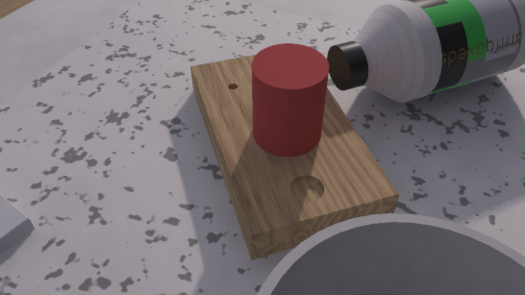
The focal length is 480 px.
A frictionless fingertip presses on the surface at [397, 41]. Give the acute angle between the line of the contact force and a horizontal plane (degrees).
41
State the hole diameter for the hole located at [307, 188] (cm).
1.8
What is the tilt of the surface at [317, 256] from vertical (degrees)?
3
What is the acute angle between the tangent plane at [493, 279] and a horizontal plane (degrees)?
87
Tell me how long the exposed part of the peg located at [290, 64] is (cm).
4.8
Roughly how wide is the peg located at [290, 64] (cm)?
4.0
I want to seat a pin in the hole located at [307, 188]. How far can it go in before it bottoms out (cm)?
0.3
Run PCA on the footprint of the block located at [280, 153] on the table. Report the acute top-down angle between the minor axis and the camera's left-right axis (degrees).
18
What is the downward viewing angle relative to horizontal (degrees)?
46
